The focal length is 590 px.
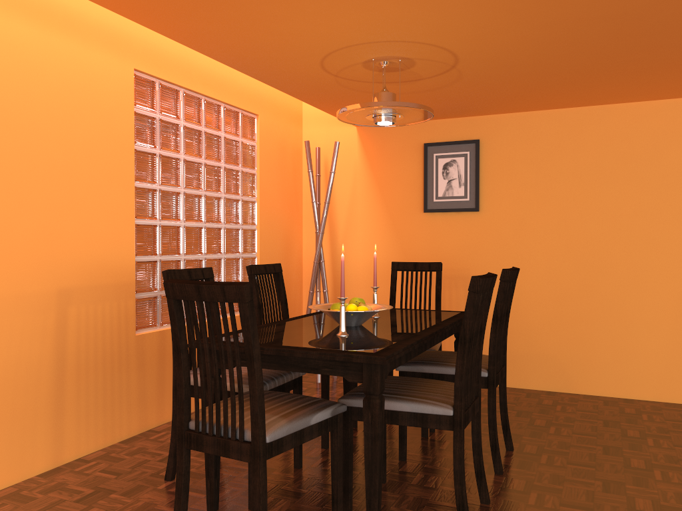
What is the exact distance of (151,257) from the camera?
9.43 ft

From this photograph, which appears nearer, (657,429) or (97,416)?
(97,416)

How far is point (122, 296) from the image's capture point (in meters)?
2.69

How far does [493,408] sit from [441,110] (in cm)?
196

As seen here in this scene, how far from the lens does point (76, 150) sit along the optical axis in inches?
96.4

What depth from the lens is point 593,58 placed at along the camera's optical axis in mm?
2600

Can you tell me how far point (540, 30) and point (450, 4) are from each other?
46 centimetres

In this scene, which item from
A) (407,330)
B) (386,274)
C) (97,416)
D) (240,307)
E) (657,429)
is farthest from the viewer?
(386,274)

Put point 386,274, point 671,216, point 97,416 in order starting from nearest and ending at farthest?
point 97,416 → point 671,216 → point 386,274

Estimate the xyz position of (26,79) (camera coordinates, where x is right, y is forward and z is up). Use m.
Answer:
(-1.19, 2.24, 0.67)

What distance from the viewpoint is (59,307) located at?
93.7 inches

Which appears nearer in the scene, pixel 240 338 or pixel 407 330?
pixel 240 338

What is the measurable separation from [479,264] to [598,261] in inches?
27.3

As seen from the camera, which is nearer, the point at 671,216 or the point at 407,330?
the point at 407,330

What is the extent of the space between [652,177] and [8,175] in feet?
10.6

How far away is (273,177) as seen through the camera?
12.8 ft

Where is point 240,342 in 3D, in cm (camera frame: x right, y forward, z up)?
(-33, 192, -28)

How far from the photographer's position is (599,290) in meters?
3.48

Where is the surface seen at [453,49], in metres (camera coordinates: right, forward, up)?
(0.47, 2.48, 0.86)

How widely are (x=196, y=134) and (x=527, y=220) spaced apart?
2.03 m

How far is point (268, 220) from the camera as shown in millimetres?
3852

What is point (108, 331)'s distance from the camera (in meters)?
2.62

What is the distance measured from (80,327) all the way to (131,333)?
0.30m
